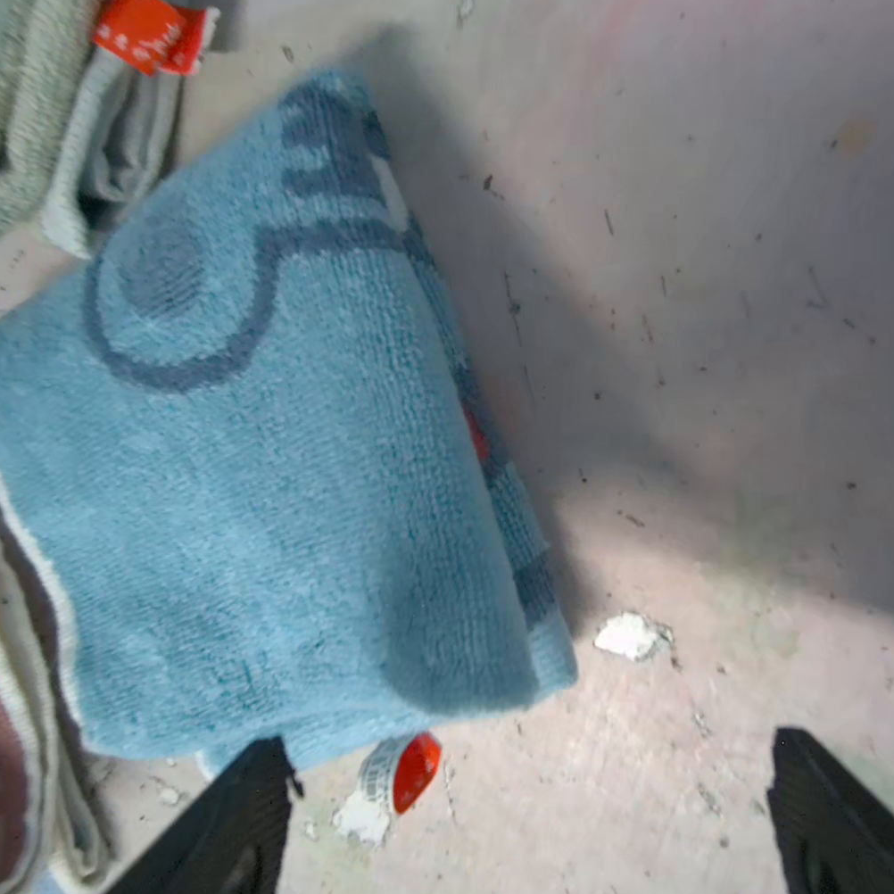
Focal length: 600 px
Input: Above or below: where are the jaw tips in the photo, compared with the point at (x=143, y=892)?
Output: In the photo, the jaw tips are above the point at (x=143, y=892).
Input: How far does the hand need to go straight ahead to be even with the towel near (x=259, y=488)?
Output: 0.048 metres ahead.
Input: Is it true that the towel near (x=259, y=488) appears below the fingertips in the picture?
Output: No.
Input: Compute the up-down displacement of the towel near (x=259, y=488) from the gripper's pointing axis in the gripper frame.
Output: Looks like 0.016 metres up.
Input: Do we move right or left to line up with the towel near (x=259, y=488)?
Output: Left, I think.
